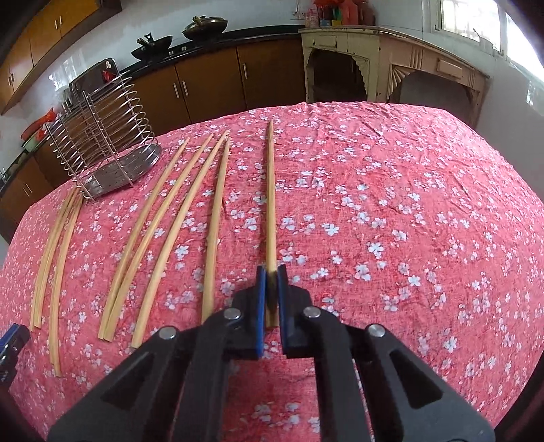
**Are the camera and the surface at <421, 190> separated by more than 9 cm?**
yes

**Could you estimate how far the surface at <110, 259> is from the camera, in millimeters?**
The camera is 146 mm from the surface at <110, 259>.

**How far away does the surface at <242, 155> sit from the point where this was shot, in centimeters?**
21.8 cm, roughly.

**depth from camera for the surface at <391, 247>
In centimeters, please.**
13.0 cm from the camera.

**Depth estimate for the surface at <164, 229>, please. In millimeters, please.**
Maybe 162 mm.

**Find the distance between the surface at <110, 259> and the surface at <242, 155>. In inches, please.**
That's roughly 6.7 in.

